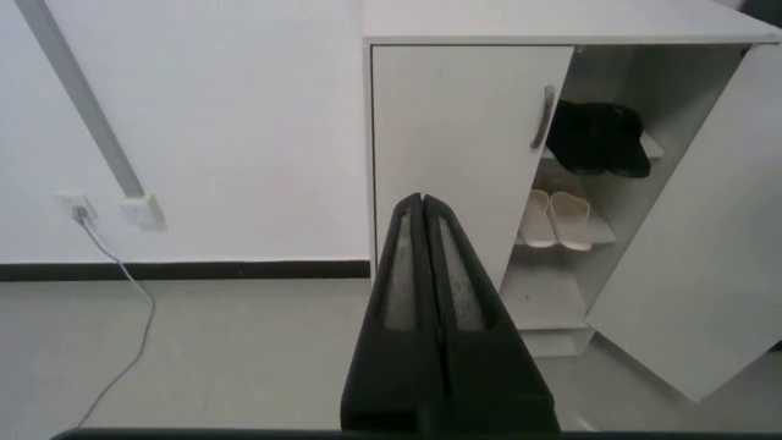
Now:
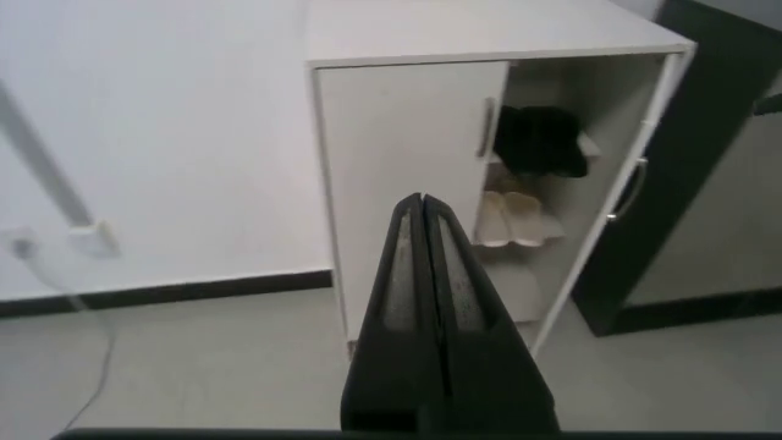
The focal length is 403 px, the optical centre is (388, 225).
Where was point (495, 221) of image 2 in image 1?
[540, 221]
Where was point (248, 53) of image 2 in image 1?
[302, 34]
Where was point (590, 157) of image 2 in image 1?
[652, 158]
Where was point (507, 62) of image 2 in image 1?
[573, 48]
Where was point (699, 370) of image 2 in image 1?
[757, 401]
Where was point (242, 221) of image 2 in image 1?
[284, 204]
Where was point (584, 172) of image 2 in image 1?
[646, 174]
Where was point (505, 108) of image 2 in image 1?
[562, 102]
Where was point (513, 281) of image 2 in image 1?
[554, 286]
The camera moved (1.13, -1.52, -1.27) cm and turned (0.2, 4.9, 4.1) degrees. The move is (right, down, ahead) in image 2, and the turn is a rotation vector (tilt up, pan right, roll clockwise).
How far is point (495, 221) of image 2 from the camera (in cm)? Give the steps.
Same point in image 1: (540, 221)
Lens distortion: small
Corrected for the turn = (540, 221) rotated by (-0.2, -4.9, -4.1) degrees = (501, 213)
Parallax in y = 213 − 221 = -8 px, too small to triangulate
Depth ≈ 80.0 cm
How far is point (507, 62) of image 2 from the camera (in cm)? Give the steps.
Same point in image 1: (573, 48)
Lens distortion: small
Corrected for the turn = (573, 48) rotated by (-0.2, -4.9, -4.1) degrees = (520, 44)
Parallax in y = 44 − 62 = -18 px
Pixels from centre = 44 − 225 = -181 px
Depth = (focal length × move down − pixels from centre × move ahead) / parallax = (403 × (-1.52) − (-181) × (-1.27)) / (-18) = (-612.56 − 229.87) / (-18) = -842.43 / (-18) = 46.8 cm
